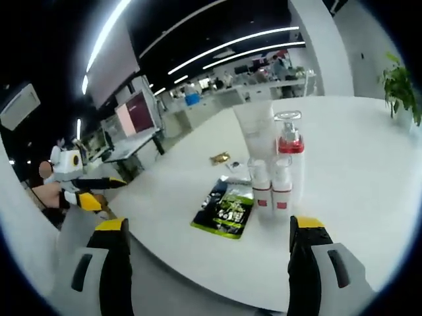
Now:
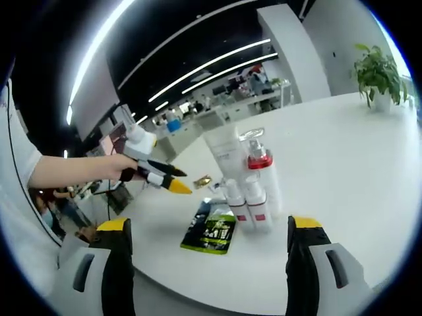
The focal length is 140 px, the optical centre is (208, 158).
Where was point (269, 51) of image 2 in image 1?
[296, 38]
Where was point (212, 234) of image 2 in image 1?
[226, 216]
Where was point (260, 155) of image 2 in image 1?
[292, 139]
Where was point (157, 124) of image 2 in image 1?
[175, 96]
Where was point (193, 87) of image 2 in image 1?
[215, 64]
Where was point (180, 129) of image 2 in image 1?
[198, 103]
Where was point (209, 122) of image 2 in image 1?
[228, 100]
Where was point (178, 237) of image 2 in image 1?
[189, 214]
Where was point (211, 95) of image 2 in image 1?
[233, 74]
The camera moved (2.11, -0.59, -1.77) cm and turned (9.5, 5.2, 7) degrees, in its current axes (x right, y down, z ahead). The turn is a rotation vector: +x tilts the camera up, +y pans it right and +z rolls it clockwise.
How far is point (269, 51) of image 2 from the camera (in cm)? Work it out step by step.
Same point in image 1: (296, 38)
Lens distortion: too large to triangulate
Depth: about 308.2 cm
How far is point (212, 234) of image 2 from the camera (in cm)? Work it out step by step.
Same point in image 1: (226, 216)
Lens distortion: too large to triangulate
Depth: about 25.6 cm
